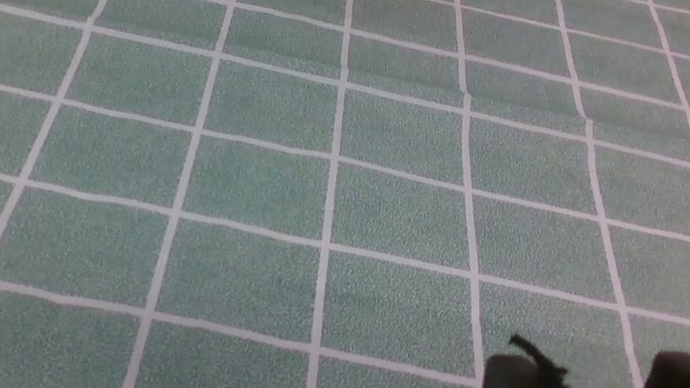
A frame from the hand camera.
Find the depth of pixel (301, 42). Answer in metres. It's about 0.338 m away.
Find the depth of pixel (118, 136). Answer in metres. It's about 0.277 m away.
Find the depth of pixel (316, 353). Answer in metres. It's about 0.240 m away.
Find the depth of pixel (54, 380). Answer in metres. It's about 0.213 m away.
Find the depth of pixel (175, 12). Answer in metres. It's about 0.331 m away.
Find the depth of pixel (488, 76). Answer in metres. It's about 0.354 m away.
